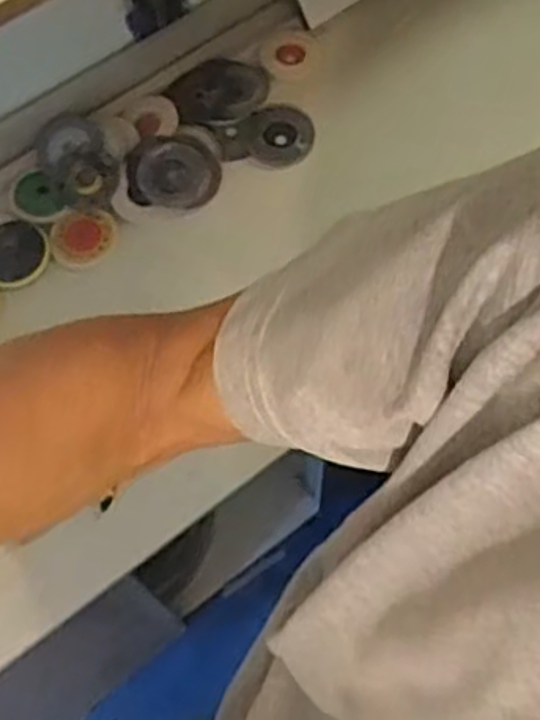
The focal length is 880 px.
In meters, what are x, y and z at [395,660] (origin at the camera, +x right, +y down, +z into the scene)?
(0.041, 0.097, 0.310)

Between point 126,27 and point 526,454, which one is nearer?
point 526,454

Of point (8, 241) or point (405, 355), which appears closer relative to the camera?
point (405, 355)

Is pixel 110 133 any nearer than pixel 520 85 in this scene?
Yes

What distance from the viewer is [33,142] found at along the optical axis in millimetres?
1240

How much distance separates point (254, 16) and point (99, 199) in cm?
39.4

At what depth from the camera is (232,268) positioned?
124.5cm

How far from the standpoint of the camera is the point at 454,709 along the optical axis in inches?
10.63

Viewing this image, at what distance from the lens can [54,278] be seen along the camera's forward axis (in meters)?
1.19

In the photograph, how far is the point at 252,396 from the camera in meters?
0.31

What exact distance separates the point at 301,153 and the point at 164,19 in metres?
0.29

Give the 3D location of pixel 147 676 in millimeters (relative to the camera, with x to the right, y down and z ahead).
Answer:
(-236, 593, 1790)

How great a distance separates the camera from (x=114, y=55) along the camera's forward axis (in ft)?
4.12

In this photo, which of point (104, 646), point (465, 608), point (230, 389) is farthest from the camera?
point (104, 646)

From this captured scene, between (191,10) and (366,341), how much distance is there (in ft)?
3.65

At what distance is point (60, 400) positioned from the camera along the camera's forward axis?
339 millimetres

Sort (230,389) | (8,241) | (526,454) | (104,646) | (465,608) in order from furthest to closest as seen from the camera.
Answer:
(104,646) → (8,241) → (230,389) → (465,608) → (526,454)

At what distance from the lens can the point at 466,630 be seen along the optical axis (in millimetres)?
261

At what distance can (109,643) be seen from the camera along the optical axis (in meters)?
1.72

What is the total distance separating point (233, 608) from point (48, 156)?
1.01 metres

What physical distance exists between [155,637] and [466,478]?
158.0cm

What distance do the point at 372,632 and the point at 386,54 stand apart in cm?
120.9

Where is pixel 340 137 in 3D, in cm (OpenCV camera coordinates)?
(10.8, -33.8, 130.7)
